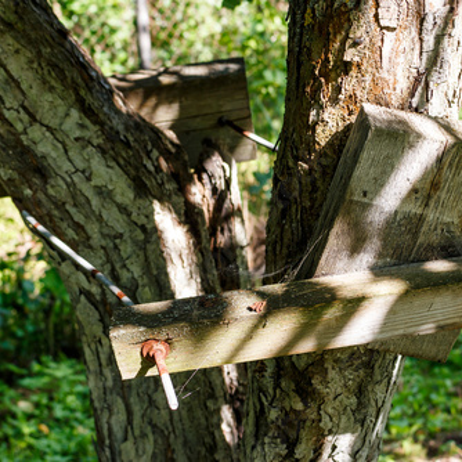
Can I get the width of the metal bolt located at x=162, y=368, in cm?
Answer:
1.0 cm
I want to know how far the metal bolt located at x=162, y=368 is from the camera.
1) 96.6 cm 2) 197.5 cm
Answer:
1
